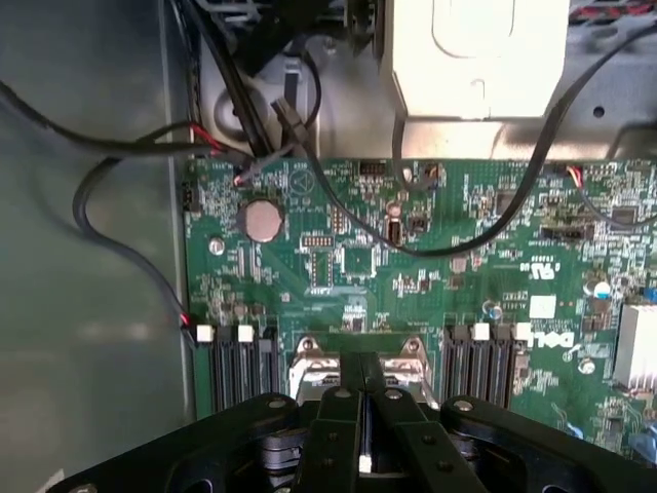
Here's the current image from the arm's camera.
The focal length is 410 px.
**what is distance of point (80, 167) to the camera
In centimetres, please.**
Estimated at 12.4 cm.

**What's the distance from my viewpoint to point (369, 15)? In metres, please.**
Maybe 0.135 m.

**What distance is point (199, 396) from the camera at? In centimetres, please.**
Point (199, 396) sits about 22.2 cm away.

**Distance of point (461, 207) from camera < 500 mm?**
Yes

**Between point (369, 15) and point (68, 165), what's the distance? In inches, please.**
Around 4.2 in.

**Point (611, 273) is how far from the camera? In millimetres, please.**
205 mm, roughly.

